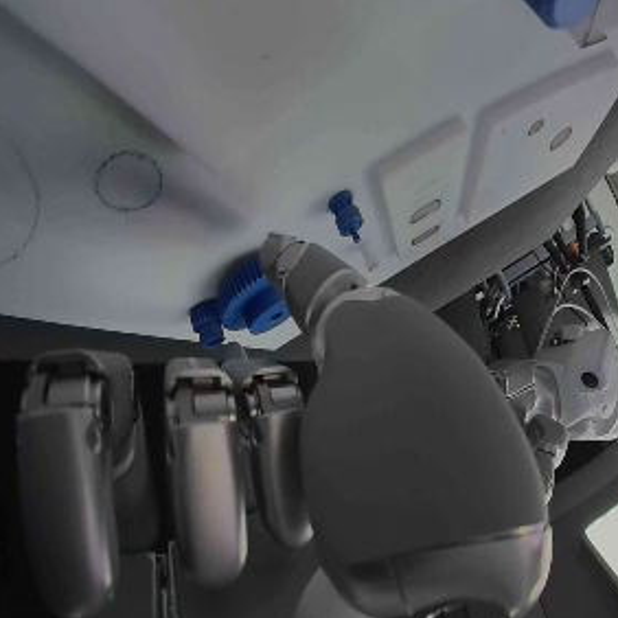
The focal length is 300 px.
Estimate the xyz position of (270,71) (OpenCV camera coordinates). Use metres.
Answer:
(-0.010, -0.049, 0.067)

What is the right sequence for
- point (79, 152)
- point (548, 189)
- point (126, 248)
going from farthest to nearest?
point (548, 189), point (126, 248), point (79, 152)

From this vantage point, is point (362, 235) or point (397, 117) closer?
point (397, 117)

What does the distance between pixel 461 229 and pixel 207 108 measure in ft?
0.829

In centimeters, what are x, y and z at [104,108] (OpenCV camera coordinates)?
(-5.5, -4.4, 6.2)

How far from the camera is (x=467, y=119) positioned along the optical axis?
127 millimetres

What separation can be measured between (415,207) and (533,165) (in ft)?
0.404

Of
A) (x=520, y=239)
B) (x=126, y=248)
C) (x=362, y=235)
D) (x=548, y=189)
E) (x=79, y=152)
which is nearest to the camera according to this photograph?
(x=79, y=152)

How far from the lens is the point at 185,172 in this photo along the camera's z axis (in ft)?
0.305

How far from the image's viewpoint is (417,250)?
0.251 meters

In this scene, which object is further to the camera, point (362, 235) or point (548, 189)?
point (548, 189)

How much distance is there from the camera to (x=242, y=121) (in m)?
0.078

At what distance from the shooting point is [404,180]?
0.466 ft

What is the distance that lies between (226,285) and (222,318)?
0.017m

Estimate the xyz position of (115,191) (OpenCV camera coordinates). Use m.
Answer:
(-0.065, -0.032, 0.084)

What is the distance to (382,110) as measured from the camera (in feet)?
0.342

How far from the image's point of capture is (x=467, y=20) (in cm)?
7.6

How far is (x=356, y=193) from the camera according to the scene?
149 millimetres

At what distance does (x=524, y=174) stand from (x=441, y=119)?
137 millimetres

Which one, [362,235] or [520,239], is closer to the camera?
[362,235]

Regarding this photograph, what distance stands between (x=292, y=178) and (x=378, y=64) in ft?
0.165

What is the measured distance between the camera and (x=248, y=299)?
16.6 cm

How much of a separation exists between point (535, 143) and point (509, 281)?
4.672 ft
